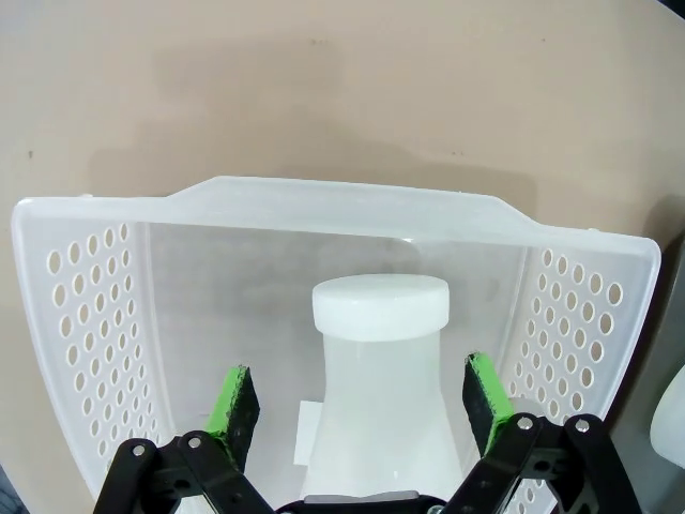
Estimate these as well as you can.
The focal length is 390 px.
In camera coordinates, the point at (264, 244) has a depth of 167mm.
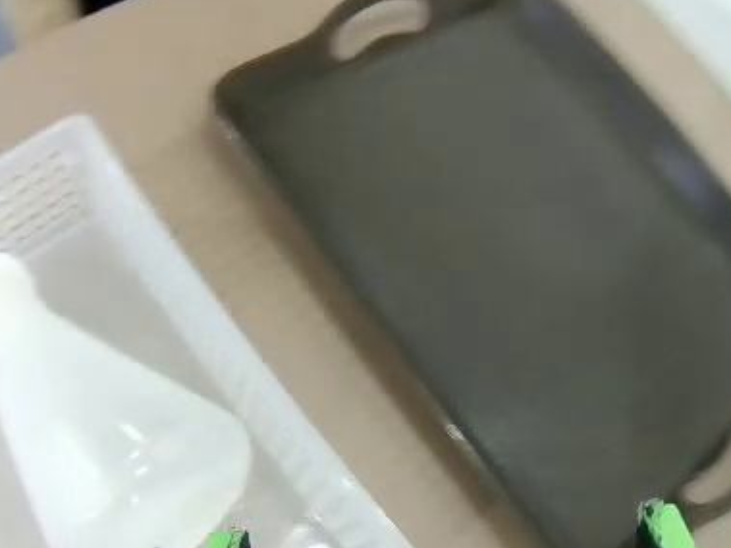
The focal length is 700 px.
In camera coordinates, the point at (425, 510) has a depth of 357mm.
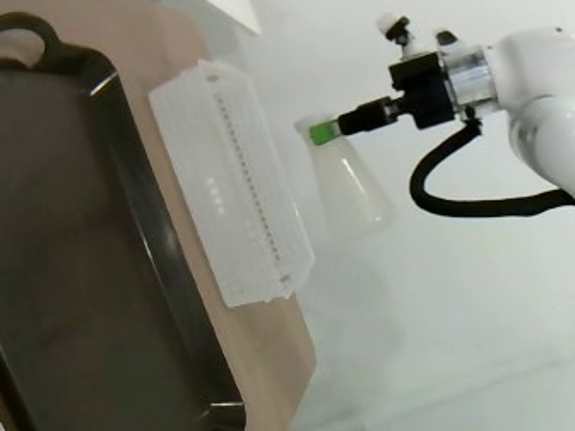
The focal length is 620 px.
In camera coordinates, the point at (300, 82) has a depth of 1461mm.
